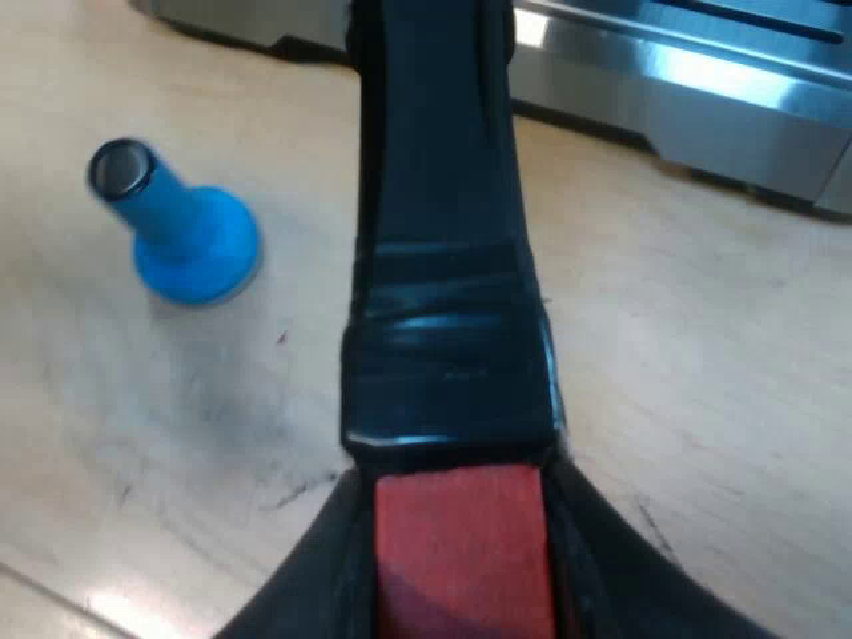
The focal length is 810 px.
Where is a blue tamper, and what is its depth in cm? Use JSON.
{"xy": [181, 226], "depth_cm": 29.7}
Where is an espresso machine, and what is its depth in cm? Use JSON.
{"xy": [692, 80], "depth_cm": 27.6}
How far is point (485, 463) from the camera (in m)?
0.092
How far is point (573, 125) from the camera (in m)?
0.334
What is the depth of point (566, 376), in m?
0.304
